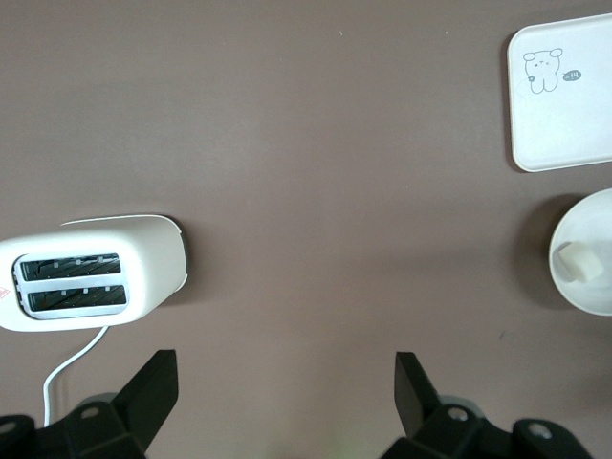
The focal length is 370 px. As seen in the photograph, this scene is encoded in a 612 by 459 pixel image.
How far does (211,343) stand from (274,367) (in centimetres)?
12.1

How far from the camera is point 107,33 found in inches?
22.56

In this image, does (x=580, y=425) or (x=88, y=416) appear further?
(x=580, y=425)

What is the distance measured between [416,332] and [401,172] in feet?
0.921

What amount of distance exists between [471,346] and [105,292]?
1.970 ft

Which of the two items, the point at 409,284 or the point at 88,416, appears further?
the point at 409,284

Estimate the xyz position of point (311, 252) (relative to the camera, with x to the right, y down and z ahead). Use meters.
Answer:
(0.004, 0.033, 0.630)

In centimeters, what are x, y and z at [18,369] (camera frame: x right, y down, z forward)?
(-52.6, 24.6, 66.6)

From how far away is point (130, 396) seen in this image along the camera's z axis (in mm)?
118

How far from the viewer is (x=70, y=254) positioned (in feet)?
1.545

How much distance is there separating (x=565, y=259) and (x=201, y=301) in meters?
0.632

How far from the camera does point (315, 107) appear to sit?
59.1cm

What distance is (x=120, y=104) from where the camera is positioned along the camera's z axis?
591 mm

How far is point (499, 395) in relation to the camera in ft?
2.206

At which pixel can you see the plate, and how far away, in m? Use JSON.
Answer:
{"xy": [593, 282], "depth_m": 0.635}

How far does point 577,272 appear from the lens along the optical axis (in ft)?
2.051

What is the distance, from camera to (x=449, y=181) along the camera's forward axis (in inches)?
23.98

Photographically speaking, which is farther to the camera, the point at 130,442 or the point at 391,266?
the point at 391,266
